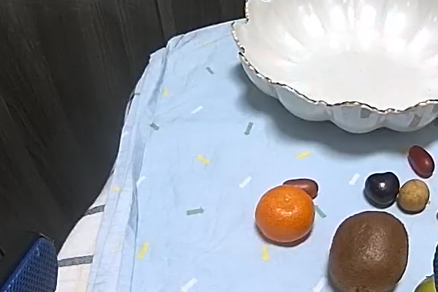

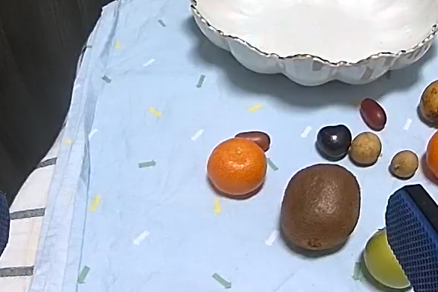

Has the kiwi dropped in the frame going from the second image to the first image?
Yes.
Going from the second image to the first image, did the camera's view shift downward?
No.
